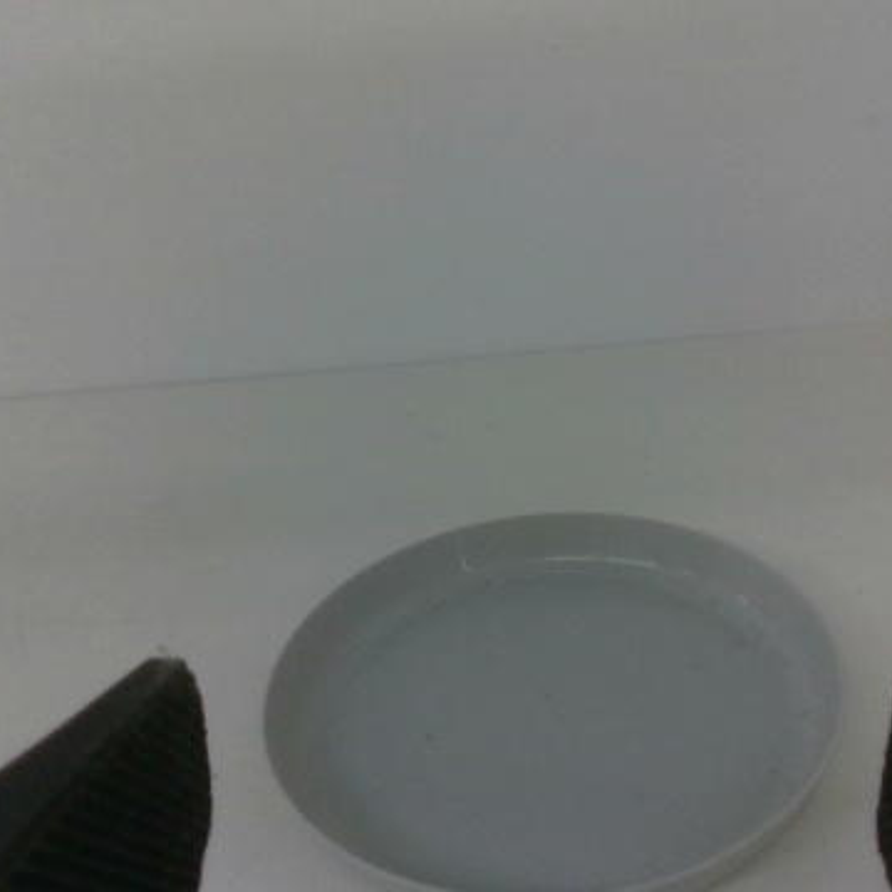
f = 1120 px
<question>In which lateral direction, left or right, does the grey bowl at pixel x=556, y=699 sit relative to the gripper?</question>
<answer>Right.</answer>
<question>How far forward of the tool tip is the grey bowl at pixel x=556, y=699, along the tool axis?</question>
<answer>9 in.</answer>
